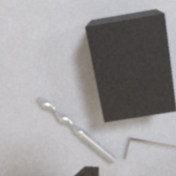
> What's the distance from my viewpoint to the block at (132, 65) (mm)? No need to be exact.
Somewhere near 181 millimetres.
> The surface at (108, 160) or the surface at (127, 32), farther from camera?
The farther one is the surface at (108, 160).
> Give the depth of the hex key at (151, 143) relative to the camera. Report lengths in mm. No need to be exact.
Depth: 243 millimetres.
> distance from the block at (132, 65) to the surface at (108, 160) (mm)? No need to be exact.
Roughly 103 millimetres.
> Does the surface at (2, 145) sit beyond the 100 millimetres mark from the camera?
Yes.
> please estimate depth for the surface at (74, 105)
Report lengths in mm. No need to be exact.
The camera is 241 millimetres from the surface at (74, 105).
